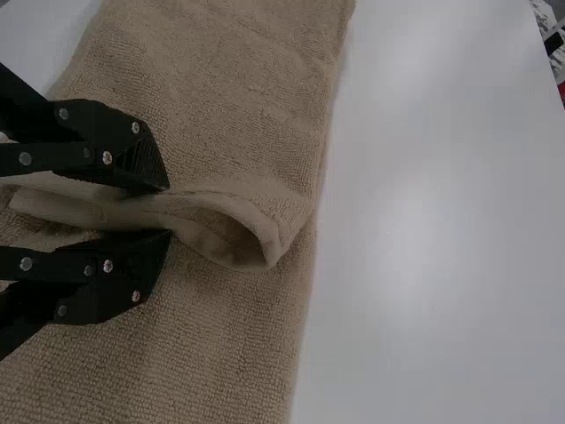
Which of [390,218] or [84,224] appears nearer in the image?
[84,224]

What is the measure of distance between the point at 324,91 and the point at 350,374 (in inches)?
8.27

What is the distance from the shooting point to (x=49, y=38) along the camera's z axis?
239 millimetres

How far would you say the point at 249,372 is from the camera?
0.176 meters

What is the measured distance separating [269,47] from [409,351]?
0.252 meters

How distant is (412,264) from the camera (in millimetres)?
268

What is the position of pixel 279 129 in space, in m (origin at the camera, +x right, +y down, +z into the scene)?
(-0.002, -0.059, 0.248)

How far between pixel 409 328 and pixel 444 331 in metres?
0.031

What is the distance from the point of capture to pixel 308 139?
0.253 meters

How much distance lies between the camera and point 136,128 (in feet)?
0.496

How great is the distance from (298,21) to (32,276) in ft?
0.953

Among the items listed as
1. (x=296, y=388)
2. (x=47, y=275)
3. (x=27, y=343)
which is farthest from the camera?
(x=296, y=388)

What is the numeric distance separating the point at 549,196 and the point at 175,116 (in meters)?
0.402

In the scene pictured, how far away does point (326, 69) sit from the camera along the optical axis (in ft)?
0.973

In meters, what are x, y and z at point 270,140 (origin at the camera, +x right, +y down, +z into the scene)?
(-0.008, -0.050, 0.241)

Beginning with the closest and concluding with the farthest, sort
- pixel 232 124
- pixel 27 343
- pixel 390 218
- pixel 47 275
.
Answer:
pixel 47 275 < pixel 27 343 < pixel 232 124 < pixel 390 218

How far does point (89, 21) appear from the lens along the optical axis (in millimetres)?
236

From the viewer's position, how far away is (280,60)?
281 millimetres

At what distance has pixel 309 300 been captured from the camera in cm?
22.2

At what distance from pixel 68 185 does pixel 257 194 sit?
0.099 m

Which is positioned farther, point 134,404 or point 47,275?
point 134,404

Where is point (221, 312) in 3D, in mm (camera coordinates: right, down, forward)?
(-32, 53, 186)

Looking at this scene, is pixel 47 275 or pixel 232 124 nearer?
pixel 47 275
